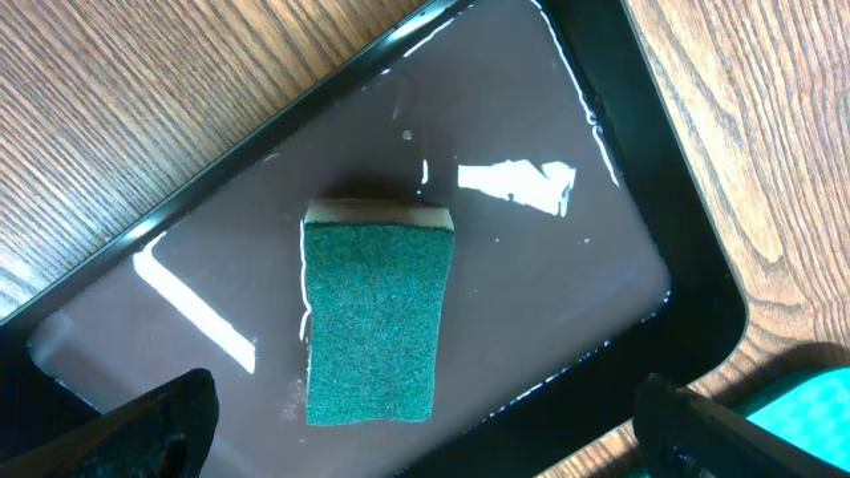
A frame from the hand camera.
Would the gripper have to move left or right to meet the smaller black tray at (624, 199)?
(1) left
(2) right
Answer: (2)
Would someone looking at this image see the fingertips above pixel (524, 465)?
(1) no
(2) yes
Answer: (2)
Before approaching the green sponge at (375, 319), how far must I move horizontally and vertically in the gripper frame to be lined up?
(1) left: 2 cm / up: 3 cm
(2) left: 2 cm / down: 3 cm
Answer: (2)
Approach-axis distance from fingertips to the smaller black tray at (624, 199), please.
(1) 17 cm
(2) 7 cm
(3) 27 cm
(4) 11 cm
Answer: (4)
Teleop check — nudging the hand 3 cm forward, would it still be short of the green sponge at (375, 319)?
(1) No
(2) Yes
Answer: (2)
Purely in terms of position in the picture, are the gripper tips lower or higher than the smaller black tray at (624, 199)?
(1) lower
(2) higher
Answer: (1)
